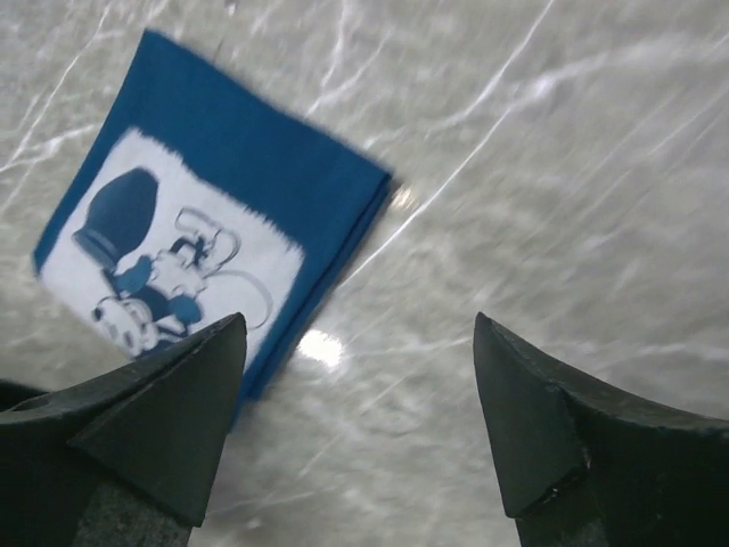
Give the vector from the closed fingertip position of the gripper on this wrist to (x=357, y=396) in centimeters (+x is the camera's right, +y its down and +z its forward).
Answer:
(-0.6, 6.8, 16.1)

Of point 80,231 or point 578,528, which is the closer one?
point 578,528

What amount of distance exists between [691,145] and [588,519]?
275mm

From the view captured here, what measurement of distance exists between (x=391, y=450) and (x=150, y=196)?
0.246 m

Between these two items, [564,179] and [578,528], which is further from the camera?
[564,179]

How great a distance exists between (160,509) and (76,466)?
1.25 inches

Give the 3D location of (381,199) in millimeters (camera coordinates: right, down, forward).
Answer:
(5, -46, 293)

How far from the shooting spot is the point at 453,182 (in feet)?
0.972

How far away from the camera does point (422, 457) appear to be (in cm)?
30.0

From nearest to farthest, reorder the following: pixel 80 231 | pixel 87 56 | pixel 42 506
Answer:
1. pixel 42 506
2. pixel 80 231
3. pixel 87 56

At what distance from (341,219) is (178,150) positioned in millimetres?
131

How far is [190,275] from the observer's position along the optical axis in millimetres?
311

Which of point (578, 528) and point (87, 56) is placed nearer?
point (578, 528)

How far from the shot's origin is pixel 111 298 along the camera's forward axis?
318mm

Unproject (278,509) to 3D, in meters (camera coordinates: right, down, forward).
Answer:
(-0.069, 0.174, 0.323)

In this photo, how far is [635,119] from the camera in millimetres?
272

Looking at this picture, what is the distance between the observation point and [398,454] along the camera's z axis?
0.304 metres

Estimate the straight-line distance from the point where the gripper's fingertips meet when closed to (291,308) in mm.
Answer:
157

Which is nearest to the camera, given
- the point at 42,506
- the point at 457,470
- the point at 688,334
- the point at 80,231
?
the point at 42,506

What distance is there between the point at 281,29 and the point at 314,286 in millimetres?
190

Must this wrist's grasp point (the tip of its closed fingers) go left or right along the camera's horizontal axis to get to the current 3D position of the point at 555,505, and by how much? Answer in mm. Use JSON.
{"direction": "right", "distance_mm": 39}

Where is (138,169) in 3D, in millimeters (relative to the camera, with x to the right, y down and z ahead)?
(-171, -74, 324)

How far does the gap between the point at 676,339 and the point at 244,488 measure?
1.014ft

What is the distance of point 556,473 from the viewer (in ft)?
0.263

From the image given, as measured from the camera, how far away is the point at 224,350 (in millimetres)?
128

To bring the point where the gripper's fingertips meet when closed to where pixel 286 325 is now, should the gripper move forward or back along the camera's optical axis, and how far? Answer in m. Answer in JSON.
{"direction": "forward", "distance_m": 0.150}

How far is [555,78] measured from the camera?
282 mm
